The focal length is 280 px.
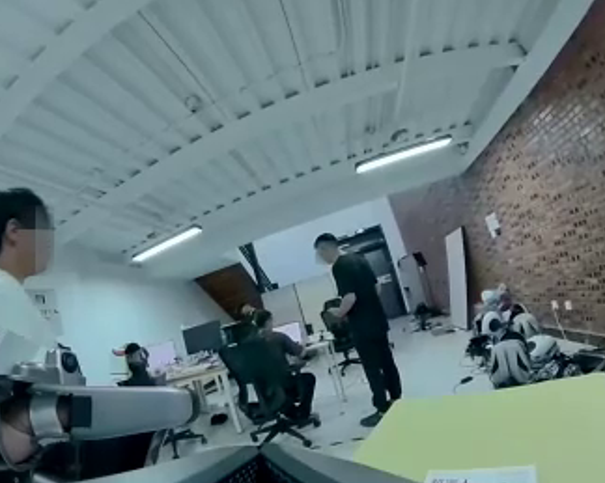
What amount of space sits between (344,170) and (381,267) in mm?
2538

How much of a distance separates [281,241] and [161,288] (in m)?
2.413

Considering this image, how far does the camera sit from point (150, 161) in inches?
103.46

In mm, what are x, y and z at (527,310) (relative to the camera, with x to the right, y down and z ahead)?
(2991, 752, 3212)

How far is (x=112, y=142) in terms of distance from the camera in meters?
2.165

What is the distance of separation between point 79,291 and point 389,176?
4689 millimetres

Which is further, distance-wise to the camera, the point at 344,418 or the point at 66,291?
the point at 66,291

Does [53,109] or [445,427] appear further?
[53,109]

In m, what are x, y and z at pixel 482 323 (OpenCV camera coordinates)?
(2.404, 0.972, 3.362)

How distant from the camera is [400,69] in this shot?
2423 millimetres

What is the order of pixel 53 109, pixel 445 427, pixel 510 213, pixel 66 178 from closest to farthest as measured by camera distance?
pixel 445 427 < pixel 53 109 < pixel 66 178 < pixel 510 213

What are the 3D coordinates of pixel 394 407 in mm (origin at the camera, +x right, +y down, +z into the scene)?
(298, 492, 755)

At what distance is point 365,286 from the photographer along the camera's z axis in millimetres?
2229

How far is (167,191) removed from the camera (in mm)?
3249

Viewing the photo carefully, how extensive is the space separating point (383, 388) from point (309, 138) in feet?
8.835

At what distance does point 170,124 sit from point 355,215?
4.024m

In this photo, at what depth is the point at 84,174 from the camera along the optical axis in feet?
7.658

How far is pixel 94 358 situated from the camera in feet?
9.085

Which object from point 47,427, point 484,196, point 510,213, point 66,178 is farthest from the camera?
point 484,196

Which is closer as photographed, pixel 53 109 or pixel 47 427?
pixel 47 427

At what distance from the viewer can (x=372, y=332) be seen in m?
2.149

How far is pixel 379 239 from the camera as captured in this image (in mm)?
5907

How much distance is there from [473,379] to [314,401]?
5.596 ft
